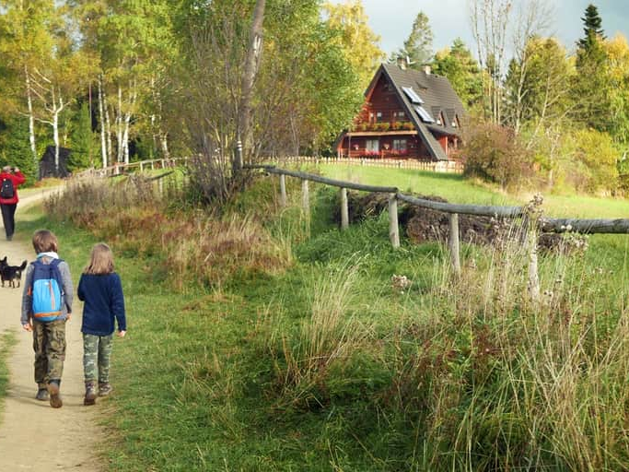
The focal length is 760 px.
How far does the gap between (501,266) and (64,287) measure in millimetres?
4040

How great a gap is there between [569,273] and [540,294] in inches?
38.5

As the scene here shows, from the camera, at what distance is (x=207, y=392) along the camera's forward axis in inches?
261

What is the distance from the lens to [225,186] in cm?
1747

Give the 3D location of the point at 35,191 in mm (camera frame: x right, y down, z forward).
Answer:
(-15315, -2452, 41738)

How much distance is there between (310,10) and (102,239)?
2329cm

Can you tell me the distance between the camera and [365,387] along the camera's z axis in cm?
589

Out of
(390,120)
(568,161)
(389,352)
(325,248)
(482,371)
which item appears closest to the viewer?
(482,371)

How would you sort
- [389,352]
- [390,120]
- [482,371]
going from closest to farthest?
[482,371] < [389,352] < [390,120]

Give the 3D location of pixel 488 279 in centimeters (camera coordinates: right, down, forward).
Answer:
(131, 33, 574)

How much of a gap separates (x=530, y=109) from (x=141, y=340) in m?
47.2

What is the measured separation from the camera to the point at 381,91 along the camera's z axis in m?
56.6

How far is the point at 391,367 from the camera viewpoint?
5924 mm

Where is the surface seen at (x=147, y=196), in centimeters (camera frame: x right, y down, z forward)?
(-436, -102, 1990)

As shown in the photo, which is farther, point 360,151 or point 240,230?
point 360,151

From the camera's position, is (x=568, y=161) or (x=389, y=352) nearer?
(x=389, y=352)

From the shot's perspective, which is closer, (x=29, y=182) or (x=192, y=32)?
(x=192, y=32)

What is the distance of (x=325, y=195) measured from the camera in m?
16.4

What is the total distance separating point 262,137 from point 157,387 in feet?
37.5

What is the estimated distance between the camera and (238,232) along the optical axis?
42.5 feet

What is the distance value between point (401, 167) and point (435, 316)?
128ft

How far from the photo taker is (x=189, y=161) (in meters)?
18.3

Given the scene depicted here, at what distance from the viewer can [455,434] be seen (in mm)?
4727
